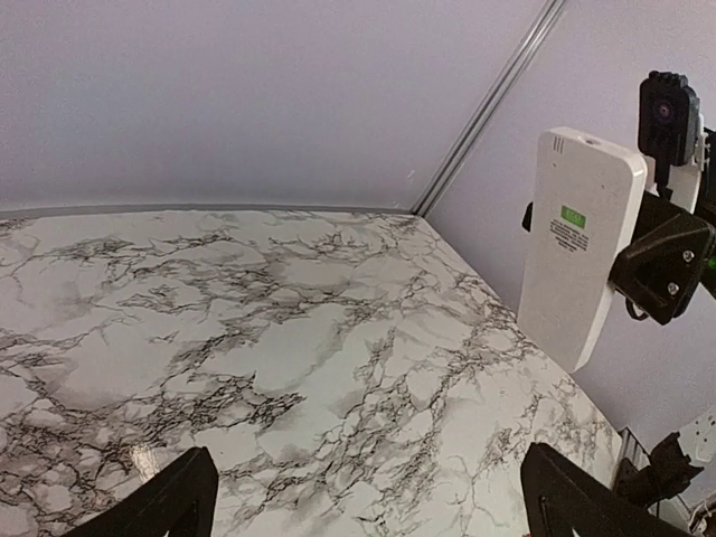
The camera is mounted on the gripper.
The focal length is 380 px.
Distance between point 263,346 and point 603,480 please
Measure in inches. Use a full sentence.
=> Measured in 3D, the distance from point 263,346 to point 603,480 is 22.8 inches.
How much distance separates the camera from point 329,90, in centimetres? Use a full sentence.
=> Looking through the camera, point 329,90 is about 54.9 centimetres away.
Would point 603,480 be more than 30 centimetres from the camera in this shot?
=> Yes
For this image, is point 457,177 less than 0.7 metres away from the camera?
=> No
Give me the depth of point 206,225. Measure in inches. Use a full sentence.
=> The estimated depth of point 206,225 from the camera is 19.6 inches.
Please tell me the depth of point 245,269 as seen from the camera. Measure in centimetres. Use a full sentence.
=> From the lens, point 245,269 is about 47.5 centimetres away.
